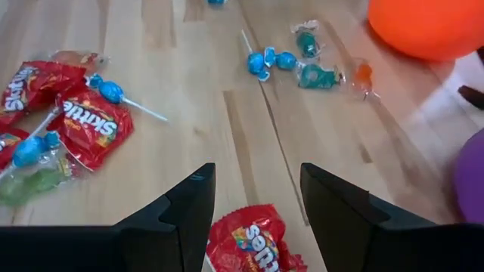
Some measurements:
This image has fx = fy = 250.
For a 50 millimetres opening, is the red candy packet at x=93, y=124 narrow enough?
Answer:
no
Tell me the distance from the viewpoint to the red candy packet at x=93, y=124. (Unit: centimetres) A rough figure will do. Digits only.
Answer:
22
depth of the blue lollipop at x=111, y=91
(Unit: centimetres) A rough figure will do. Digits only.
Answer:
24
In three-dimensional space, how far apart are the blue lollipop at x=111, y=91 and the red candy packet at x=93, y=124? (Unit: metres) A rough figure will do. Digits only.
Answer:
0.04
